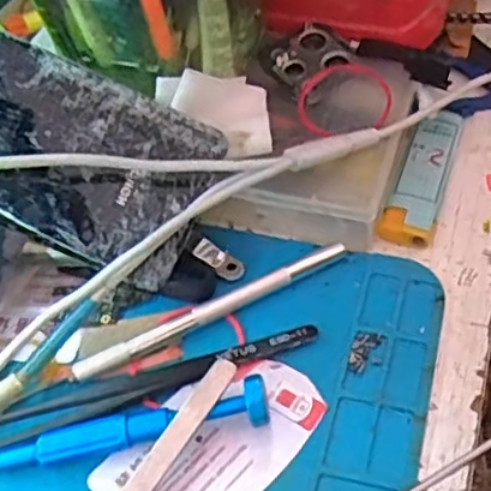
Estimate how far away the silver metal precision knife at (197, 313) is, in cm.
28.4
